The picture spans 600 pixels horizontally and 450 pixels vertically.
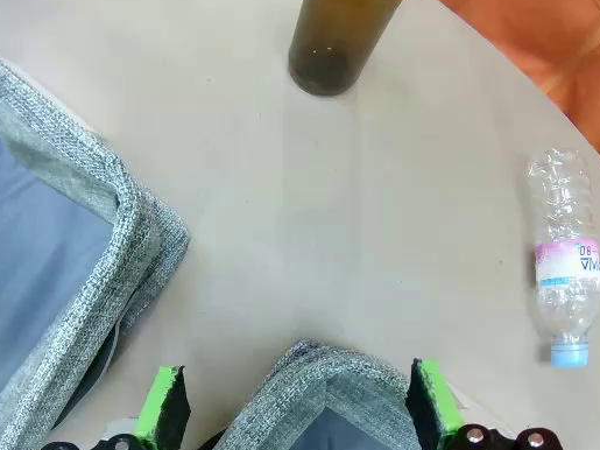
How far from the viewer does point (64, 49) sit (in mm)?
275

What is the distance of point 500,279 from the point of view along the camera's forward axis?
0.298 metres

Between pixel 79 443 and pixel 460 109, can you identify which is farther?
pixel 460 109

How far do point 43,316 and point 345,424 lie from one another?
0.683 ft

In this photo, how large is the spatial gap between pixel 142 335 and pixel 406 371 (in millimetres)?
177

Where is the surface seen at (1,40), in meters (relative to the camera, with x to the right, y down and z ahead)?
(-0.250, -0.162, 0.267)

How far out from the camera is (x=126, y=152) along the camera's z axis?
268 mm

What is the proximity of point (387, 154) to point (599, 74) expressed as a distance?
0.234m

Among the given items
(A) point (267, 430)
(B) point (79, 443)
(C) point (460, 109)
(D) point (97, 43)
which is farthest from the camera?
(C) point (460, 109)

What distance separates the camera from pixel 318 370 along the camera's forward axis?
0.578 feet

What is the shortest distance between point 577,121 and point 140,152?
0.401m

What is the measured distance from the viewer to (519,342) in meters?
0.291

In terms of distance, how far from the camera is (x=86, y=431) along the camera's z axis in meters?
0.225

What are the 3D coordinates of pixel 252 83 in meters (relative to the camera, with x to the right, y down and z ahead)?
(-0.034, -0.104, 0.295)

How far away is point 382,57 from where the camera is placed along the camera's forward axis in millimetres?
321

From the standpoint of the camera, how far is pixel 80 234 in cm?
24.6

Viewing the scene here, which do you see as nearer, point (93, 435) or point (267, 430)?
point (267, 430)

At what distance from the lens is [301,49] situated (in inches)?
10.57

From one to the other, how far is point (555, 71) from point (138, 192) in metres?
0.386

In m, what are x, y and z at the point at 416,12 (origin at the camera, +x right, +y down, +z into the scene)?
(0.106, -0.195, 0.341)

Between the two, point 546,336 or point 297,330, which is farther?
point 546,336

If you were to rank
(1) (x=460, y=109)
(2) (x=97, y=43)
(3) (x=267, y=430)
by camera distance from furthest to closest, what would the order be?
(1) (x=460, y=109) > (2) (x=97, y=43) > (3) (x=267, y=430)

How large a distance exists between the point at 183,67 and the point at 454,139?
216 mm
